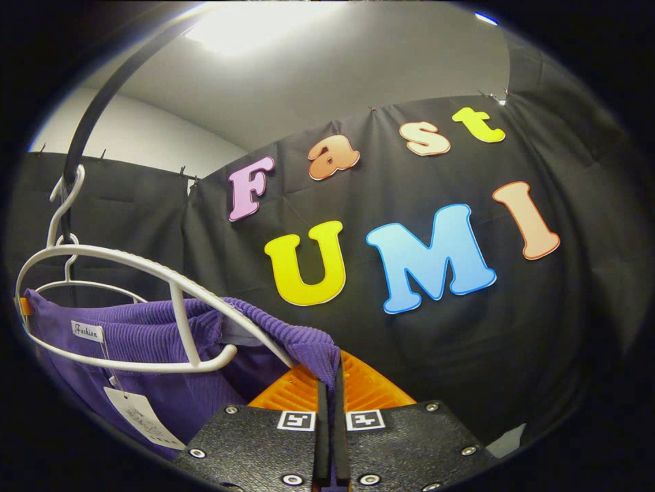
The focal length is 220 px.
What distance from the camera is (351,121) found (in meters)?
0.893

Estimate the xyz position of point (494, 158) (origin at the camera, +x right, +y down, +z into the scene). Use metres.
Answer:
(0.593, -0.362, 0.556)

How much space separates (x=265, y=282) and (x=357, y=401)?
75.4 cm

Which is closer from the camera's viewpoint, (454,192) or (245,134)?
(454,192)

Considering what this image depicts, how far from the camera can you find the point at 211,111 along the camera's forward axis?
162.8 cm

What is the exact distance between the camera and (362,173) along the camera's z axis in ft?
2.521

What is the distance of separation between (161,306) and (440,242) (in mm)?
646

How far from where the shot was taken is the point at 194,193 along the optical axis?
1111mm

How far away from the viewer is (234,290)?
2.720 ft

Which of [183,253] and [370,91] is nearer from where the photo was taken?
[183,253]

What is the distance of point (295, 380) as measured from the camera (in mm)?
101

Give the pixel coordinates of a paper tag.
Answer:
(138,414)

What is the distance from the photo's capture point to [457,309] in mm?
507

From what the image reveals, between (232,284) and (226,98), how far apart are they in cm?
203.1

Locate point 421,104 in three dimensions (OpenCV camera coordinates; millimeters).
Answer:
(450, -778, 780)

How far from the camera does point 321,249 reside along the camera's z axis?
0.746 metres

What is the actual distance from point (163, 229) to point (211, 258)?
361 mm

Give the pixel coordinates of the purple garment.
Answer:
(151, 342)

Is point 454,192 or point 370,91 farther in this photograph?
point 370,91
